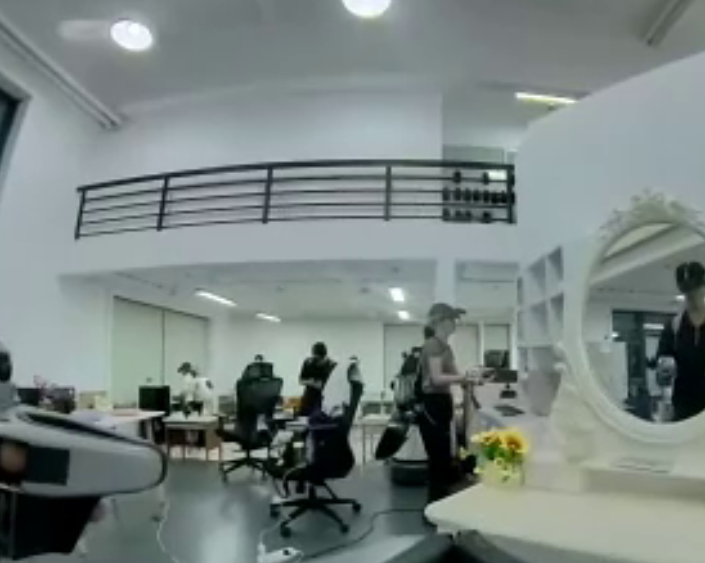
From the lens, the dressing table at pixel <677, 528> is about 0.50 meters away.
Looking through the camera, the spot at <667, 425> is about 0.74 meters away.
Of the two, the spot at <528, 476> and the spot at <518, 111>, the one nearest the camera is the spot at <528, 476>.
